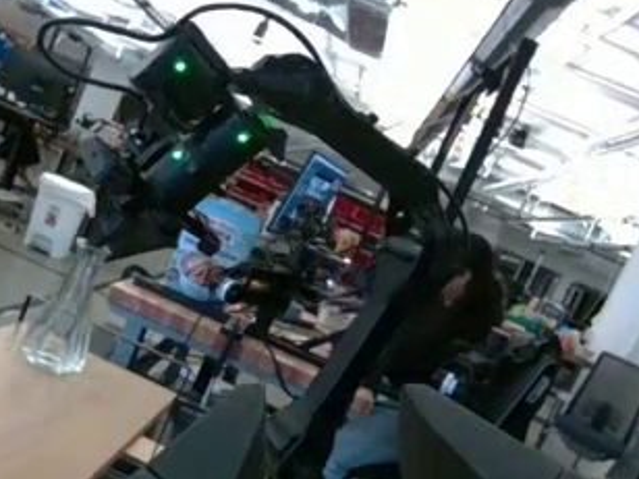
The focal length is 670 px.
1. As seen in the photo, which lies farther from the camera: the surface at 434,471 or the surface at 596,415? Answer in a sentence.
Of the two, the surface at 434,471 and the surface at 596,415, the farther is the surface at 596,415.
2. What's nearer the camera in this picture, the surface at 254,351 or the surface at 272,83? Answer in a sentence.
Comparing the surface at 254,351 with the surface at 272,83, the nearer to the camera is the surface at 272,83.
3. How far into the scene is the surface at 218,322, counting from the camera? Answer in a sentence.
In this image, the depth of the surface at 218,322 is roughly 187.1 centimetres.
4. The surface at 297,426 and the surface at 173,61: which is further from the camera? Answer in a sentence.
Given the surface at 297,426 and the surface at 173,61, the farther one from the lens is the surface at 297,426.
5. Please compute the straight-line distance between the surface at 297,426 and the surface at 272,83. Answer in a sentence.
A string stretched from the surface at 297,426 to the surface at 272,83 would measure 36.6 centimetres.
